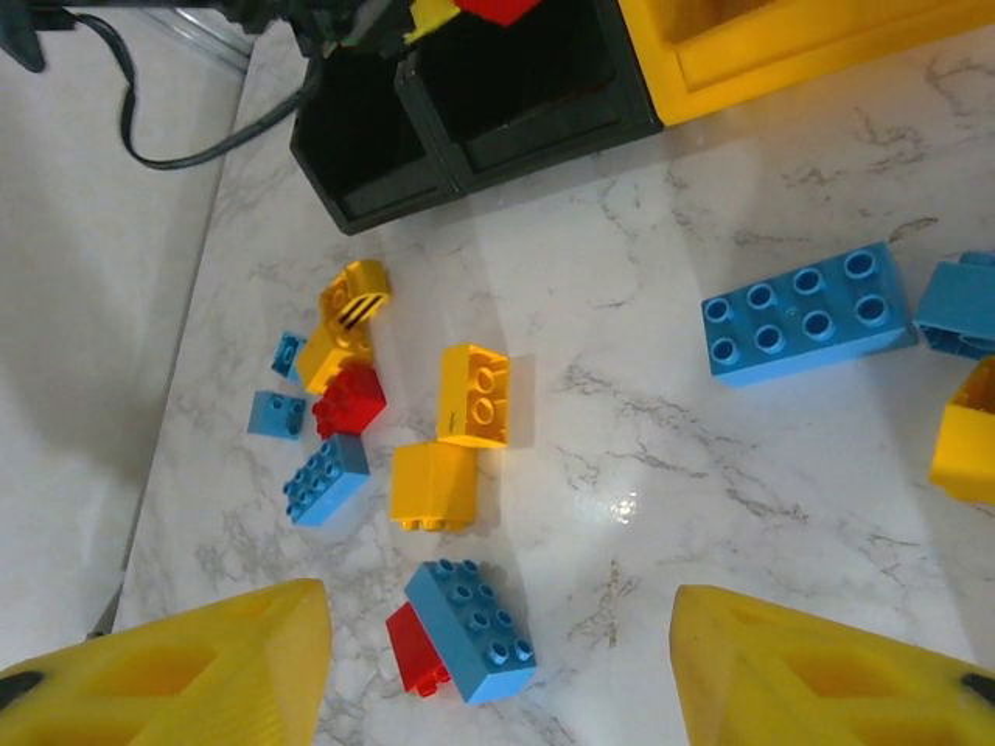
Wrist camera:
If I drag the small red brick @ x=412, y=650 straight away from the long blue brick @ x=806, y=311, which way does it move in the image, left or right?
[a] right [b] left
b
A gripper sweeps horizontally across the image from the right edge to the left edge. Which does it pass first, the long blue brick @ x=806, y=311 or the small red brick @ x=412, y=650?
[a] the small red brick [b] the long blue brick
b
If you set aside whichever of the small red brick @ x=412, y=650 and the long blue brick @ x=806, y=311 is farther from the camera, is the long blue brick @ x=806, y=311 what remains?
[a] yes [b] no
a
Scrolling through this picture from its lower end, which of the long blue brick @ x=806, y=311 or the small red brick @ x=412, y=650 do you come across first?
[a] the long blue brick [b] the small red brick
b
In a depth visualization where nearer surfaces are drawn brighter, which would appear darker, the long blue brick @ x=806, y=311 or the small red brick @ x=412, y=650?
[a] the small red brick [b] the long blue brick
a
